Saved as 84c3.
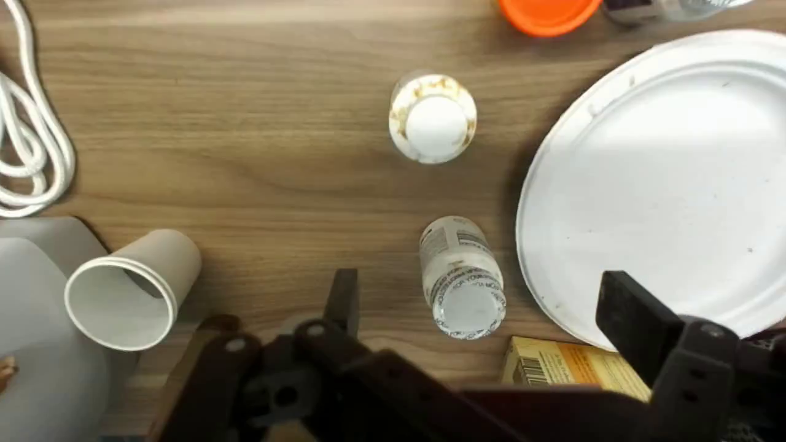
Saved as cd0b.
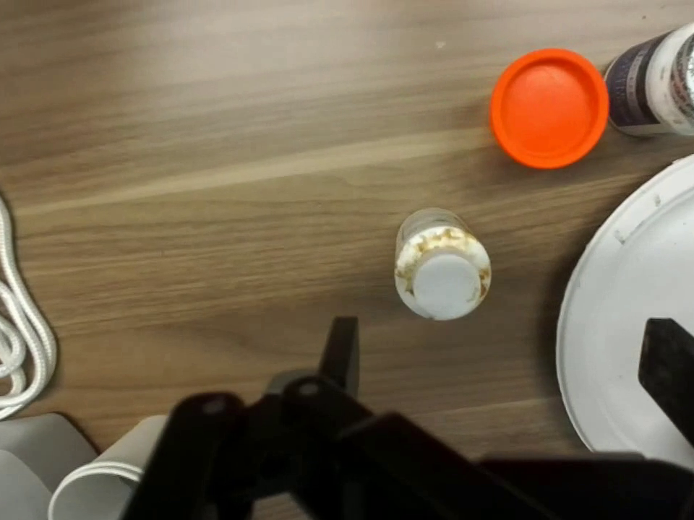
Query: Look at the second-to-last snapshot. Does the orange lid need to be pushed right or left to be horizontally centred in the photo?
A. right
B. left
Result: B
